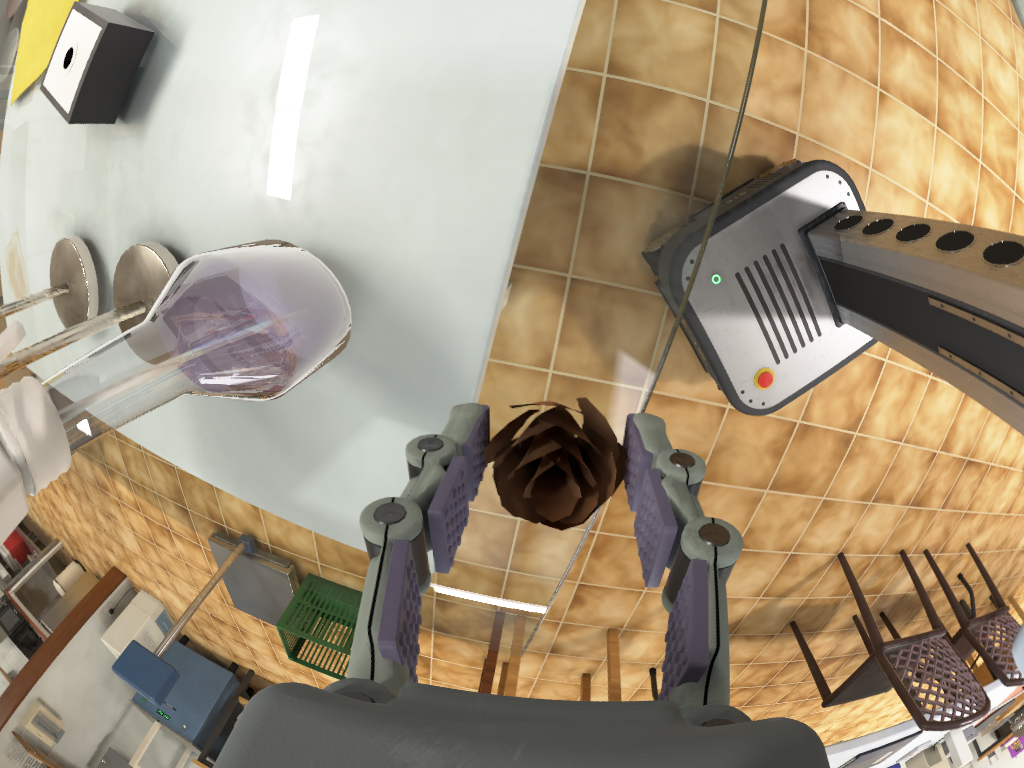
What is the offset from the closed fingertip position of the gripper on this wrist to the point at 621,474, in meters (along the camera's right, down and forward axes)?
(0.023, 0.005, 0.005)

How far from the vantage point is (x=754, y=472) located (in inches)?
44.05

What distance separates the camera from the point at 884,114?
0.675m

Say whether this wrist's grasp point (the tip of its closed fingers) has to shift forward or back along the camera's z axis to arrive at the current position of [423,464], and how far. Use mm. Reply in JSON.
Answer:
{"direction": "back", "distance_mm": 20}

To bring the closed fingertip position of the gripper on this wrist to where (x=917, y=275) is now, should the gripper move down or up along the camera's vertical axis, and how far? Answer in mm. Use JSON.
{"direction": "up", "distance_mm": 165}

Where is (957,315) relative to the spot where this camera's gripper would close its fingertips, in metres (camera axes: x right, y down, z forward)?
(0.516, -0.107, 0.176)

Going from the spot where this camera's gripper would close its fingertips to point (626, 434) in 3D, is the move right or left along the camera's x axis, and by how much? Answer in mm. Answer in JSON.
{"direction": "right", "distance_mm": 26}

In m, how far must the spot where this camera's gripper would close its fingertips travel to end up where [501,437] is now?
0.021

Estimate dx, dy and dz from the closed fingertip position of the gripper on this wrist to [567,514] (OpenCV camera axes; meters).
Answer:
(0.003, 0.015, -0.008)

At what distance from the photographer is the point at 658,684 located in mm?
1604

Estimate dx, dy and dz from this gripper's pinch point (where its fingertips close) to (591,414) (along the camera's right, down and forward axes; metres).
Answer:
(0.013, -0.015, 0.009)

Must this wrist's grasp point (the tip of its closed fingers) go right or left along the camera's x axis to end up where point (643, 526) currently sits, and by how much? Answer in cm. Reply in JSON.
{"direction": "right", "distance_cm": 2.2}

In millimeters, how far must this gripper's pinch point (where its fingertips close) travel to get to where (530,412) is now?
19

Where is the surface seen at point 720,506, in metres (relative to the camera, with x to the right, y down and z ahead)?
(0.635, 0.373, 1.177)

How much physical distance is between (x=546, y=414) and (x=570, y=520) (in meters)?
0.036

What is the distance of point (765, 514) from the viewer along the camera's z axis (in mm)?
1172

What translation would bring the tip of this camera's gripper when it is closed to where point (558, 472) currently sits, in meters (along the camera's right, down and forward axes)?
(0.002, 0.005, 0.009)

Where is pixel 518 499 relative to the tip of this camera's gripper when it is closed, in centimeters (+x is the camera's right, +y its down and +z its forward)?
(-1.2, 1.1, -0.3)

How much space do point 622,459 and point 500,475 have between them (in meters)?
0.042
